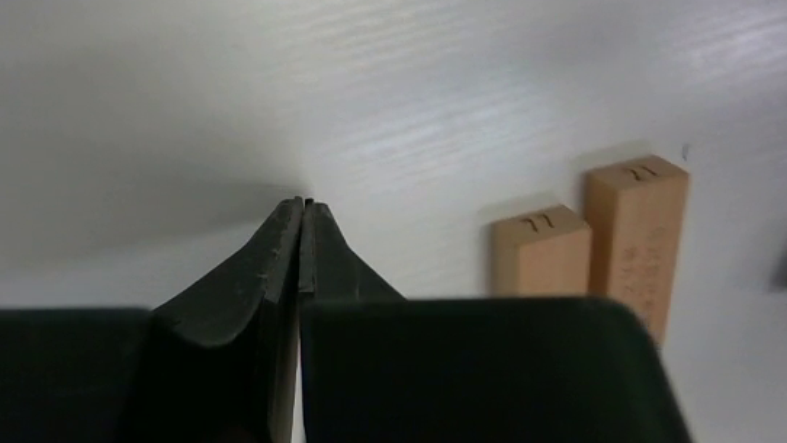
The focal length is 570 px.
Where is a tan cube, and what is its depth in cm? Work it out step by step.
Location: (540, 246)
Edge pixels: (492, 251), (590, 251)
Span in the image = 590 - 492 = 98 px
Real span: about 2.8 cm
Distance from the camera = focal length * real span / span in the image = 570 * 2.8 / 98 = 16.3 cm
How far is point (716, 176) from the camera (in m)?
0.188
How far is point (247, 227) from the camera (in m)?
0.156
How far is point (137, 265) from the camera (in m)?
0.153
